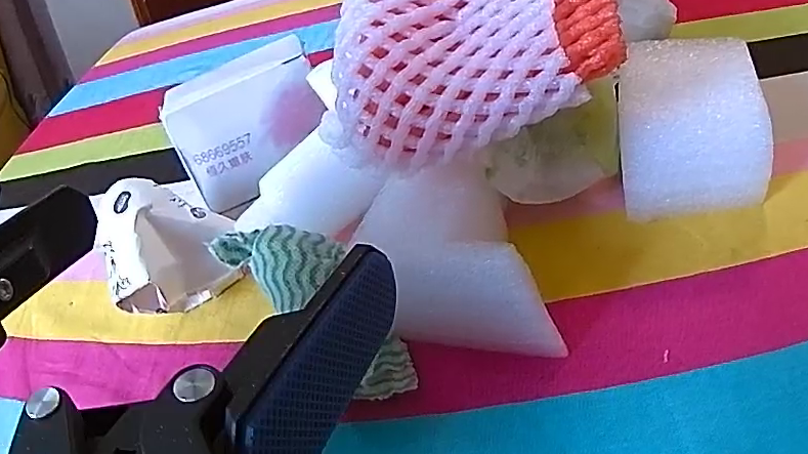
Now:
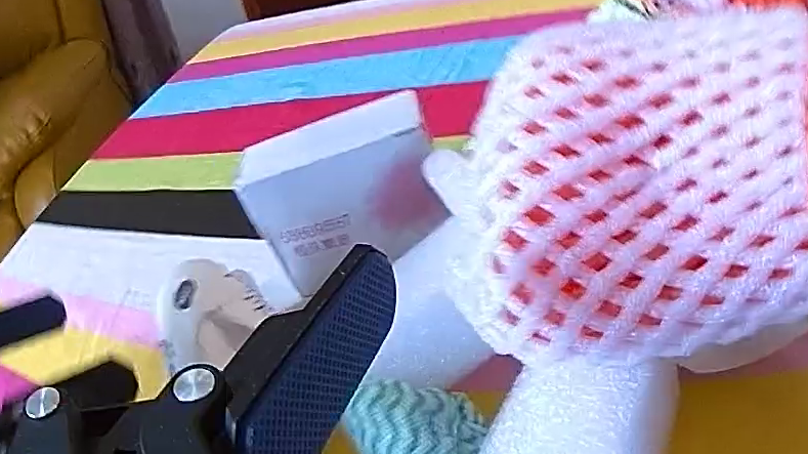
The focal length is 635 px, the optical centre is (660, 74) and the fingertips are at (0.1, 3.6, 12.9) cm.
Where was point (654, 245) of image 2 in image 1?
[454, 67]
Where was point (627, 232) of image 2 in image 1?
[438, 60]
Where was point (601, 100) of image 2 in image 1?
out of view
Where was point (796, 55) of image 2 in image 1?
out of view
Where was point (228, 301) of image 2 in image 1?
[158, 201]
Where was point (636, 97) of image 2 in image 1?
out of view
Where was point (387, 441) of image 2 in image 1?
[282, 265]
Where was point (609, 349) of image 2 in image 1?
[430, 145]
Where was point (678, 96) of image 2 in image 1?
out of view
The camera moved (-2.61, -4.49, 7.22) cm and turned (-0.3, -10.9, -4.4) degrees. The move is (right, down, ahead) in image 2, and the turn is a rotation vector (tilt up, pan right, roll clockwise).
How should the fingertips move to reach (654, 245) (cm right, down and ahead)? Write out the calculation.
In image 1: (454, 67)
Lens distortion: small
With the camera's turn undone = (454, 67) rotated by (0.3, 10.9, 4.4) degrees = (582, 53)
Disparity in y = 53 - 245 = -192 px
Pixels from centre = 53 - 74 = -21 px
Depth = (focal length * move down - pixels from centre * move ahead) / disparity = (635 * (-4.49) - (-21) * 7.22) / (-192) = (-2851.15 - (-151.62)) / (-192) = -2699.53 / (-192) = 14.1 cm
Right of the camera = (x - centre x) * depth / focal length = (654 - 660) * 14.1 / 635 = -0.1 cm
Down from the camera = (y - centre y) * depth / focal length = (245 - 74) * 14.1 / 635 = 3.8 cm
From the fingertips = (right, down, depth) - fingertips = (-0.1, 3.8, 14.1) - (0.1, 3.6, 12.9) = (-0.2, 0.2, 1.2) cm
Would closing now pinch that exact spot? maybe
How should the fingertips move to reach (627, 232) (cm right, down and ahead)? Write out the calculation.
In image 1: (438, 60)
Lens distortion: small
With the camera's turn undone = (438, 60) rotated by (0.3, 10.9, 4.4) degrees = (568, 46)
Disparity in y = 46 - 232 = -186 px
Pixels from centre = 46 - 74 = -28 px
Depth = (focal length * move down - pixels from centre * move ahead) / disparity = (635 * (-4.49) - (-28) * 7.22) / (-186) = (-2851.15 - (-202.16)) / (-186) = -2648.99 / (-186) = 14.2 cm
Right of the camera = (x - centre x) * depth / focal length = (627 - 660) * 14.2 / 635 = -0.7 cm
Down from the camera = (y - centre y) * depth / focal length = (232 - 74) * 14.2 / 635 = 3.5 cm
From the fingertips = (right, down, depth) - fingertips = (-0.7, 3.5, 14.2) - (0.1, 3.6, 12.9) = (-0.8, -0.1, 1.3) cm
Would closing now pinch that exact spot? maybe
